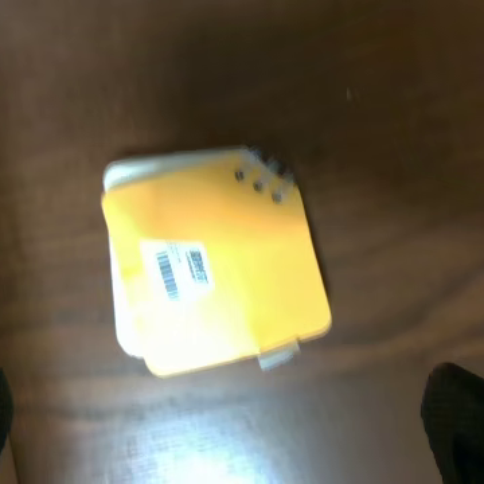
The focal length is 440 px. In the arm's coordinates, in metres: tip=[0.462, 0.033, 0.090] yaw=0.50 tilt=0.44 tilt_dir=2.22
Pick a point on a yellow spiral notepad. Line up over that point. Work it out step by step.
Yellow spiral notepad: pixel (219, 291)
Going straight down, the gripper lands at: (228, 327)
Gap right in the picture ≈ -0.004 m
Gap up in the picture ≈ 0.014 m
Picture right, in the arm's axes = (cos(yaw), sin(yaw)) = (cos(0.50), sin(0.50)) = (0.878, 0.479)
Picture up, in the arm's axes = (-sin(yaw), cos(yaw)) = (-0.479, 0.878)
Move = gap right * picture right + gap up * picture up = -0.004 * (0.878, 0.479) + 0.014 * (-0.479, 0.878) = (-0.010, 0.010) m
New position = tip + move = (0.462, 0.033) + (-0.010, 0.010) = (0.452, 0.043) m
Length of the move = sqrt((-0.010)^2 + 0.010^2) = 0.014 m
Lined up to begin with (within 0.02 m)? 0.014 < 0.02, so yes
